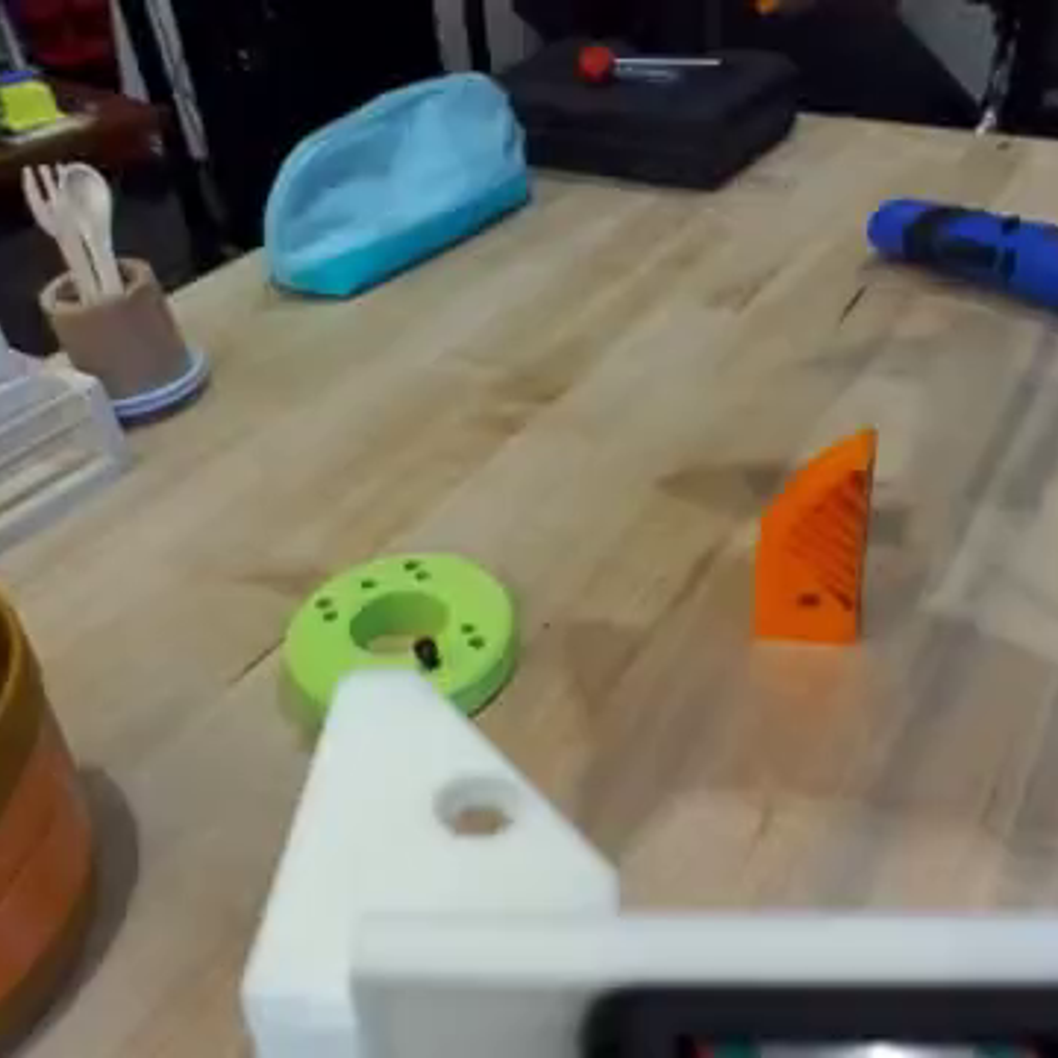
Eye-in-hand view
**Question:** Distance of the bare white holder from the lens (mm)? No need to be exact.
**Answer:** approx. 102 mm

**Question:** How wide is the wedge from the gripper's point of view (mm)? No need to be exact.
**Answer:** approx. 38 mm

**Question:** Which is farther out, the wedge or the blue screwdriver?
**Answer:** the blue screwdriver

